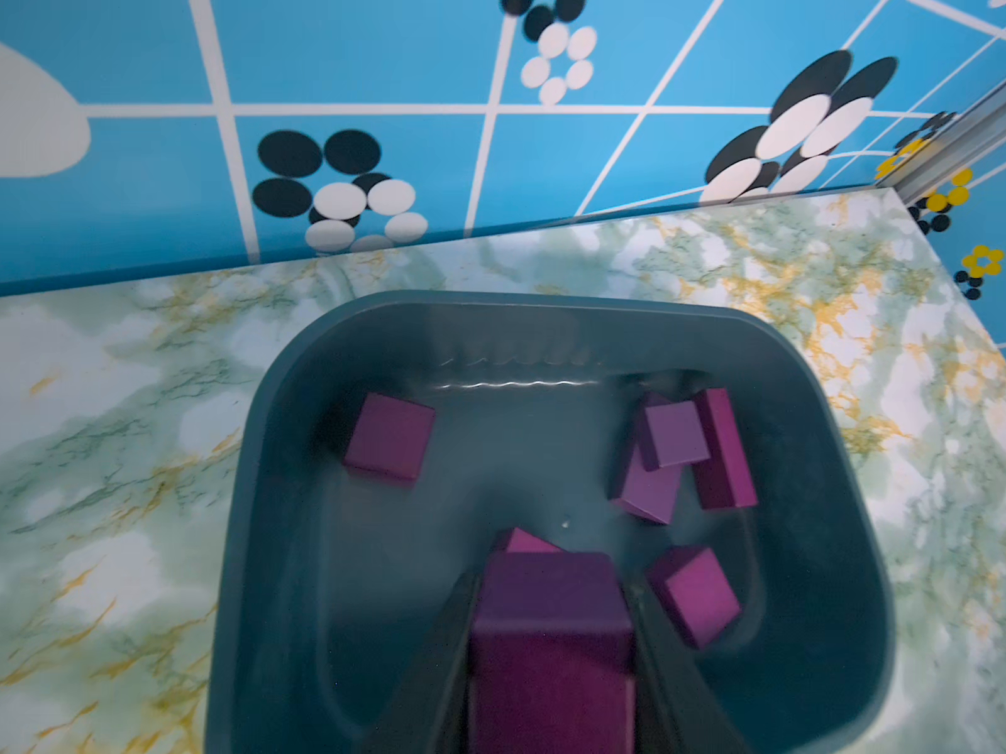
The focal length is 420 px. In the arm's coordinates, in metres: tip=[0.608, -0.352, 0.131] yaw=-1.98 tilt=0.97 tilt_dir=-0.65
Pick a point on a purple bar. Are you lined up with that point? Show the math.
Purple bar: pixel (549, 654)
Going straight down, the gripper lands at: (543, 592)
Offset right in the picture: about -0.006 m
Offset up in the picture: about -0.008 m
Picture right, in the arm's axes = (cos(yaw), sin(yaw)) = (cos(-1.98), sin(-1.98)) = (-0.398, -0.917)
Picture up, in the arm's axes = (-sin(yaw), cos(yaw)) = (0.917, -0.398)
Move = offset right * picture right + offset up * picture up = -0.006 * (-0.398, -0.917) + (-0.008) * (0.917, -0.398) = (-0.005, 0.009) m
New position = tip + move = (0.608, -0.352) + (-0.005, 0.009) = (0.603, -0.343) m
Length of the move = sqrt((-0.005)^2 + 0.009^2) = 0.010 m
Lined up (within 0.02 m)? 0.010 < 0.02, so yes
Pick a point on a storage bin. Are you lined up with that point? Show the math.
Storage bin: pixel (284, 457)
Going straight down, the gripper lands at: (543, 592)
Offset right in the picture: about -0.071 m
Offset up in the picture: about 0.037 m
Picture right, in the arm's axes = (cos(yaw), sin(yaw)) = (cos(-1.98), sin(-1.98)) = (-0.398, -0.917)
Picture up, in the arm's axes = (-sin(yaw), cos(yaw)) = (0.917, -0.398)
Move = offset right * picture right + offset up * picture up = -0.071 * (-0.398, -0.917) + 0.037 * (0.917, -0.398) = (0.062, 0.050) m
New position = tip + move = (0.608, -0.352) + (0.062, 0.050) = (0.670, -0.302) m
Length of the move = sqrt(0.062^2 + 0.050^2) = 0.080 m
Lined up (within 0.02 m)? 0.080 >= 0.02, so no
